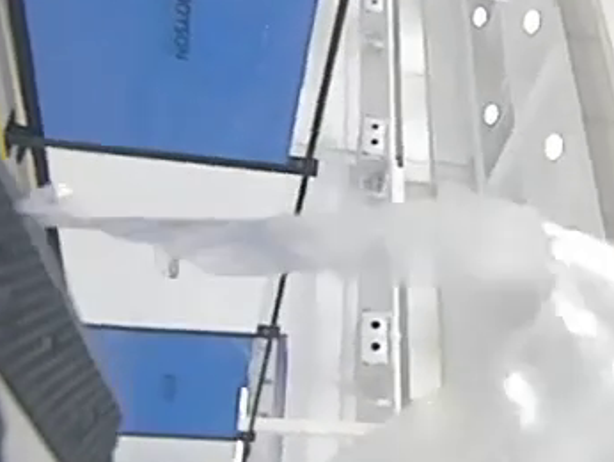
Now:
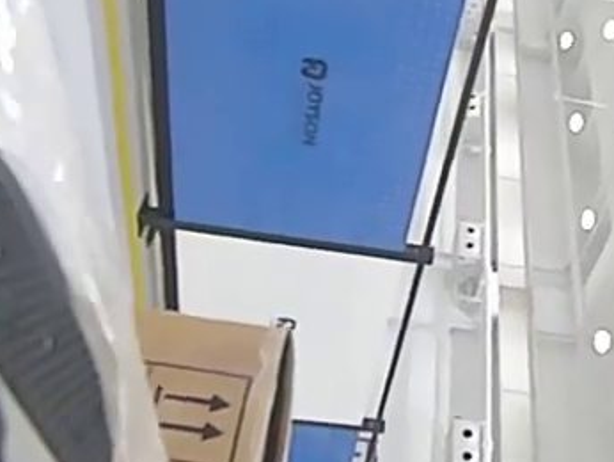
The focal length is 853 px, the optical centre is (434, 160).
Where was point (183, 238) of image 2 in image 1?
[56, 156]
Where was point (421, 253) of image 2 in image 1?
[305, 165]
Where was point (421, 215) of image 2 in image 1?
[303, 128]
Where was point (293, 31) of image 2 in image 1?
out of view
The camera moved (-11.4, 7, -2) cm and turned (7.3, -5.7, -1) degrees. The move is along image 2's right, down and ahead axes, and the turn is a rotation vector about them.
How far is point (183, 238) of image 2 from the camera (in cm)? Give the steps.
In image 1: (56, 156)
Lens distortion: too large to triangulate
Depth by eye ≈ 341.9 cm
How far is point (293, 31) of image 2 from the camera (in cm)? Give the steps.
In image 1: out of view, so can't triangulate
Depth by eye ≈ 273.6 cm
